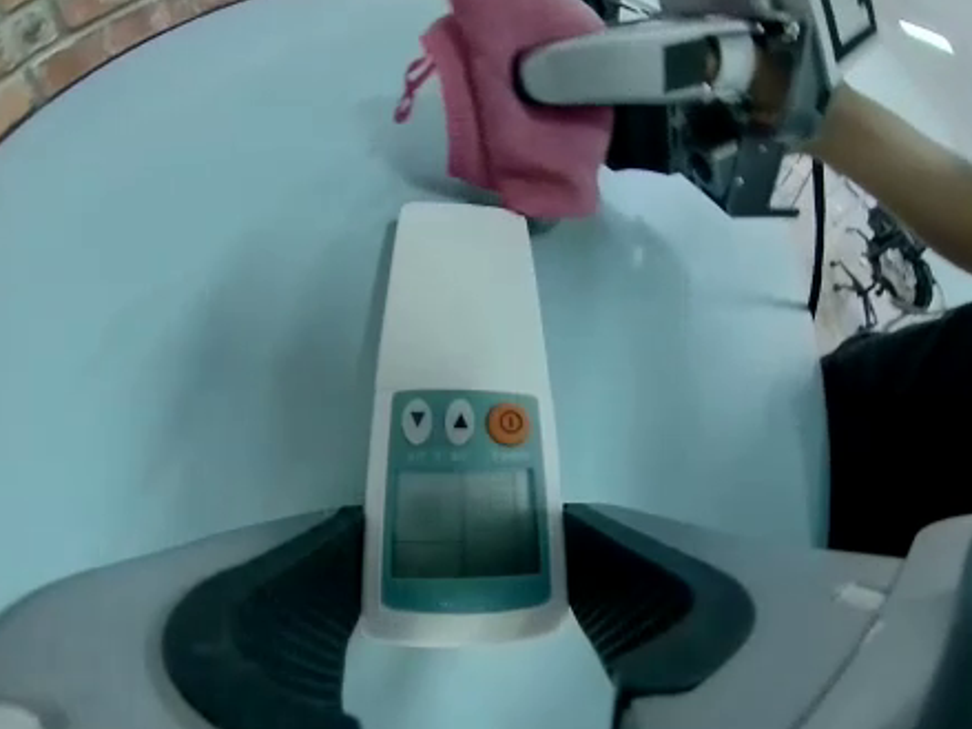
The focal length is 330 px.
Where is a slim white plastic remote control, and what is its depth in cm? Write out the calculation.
Pixel: (461, 450)
Opposite edges: (370, 424), (554, 424)
Apparent size = 554 - 370 = 184 px
Real size: about 5.4 cm
Depth = focal length * real size / apparent size = 330 * 5.4 / 184 = 9.7 cm
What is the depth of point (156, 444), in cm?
9.3
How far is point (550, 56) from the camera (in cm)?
10.0
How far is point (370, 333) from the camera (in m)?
0.13
